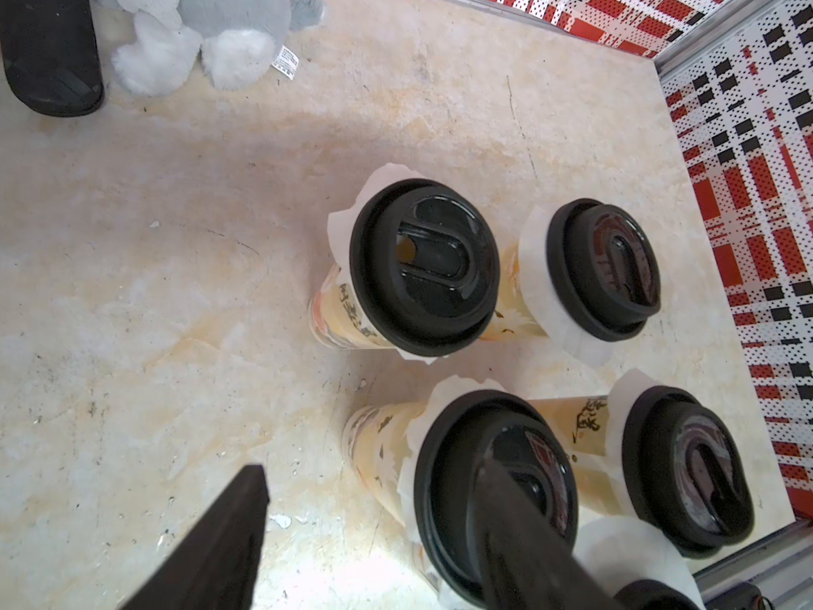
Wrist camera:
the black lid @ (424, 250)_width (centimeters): 8.0
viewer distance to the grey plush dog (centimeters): 31.3
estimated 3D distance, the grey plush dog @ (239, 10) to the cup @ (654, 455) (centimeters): 41.4
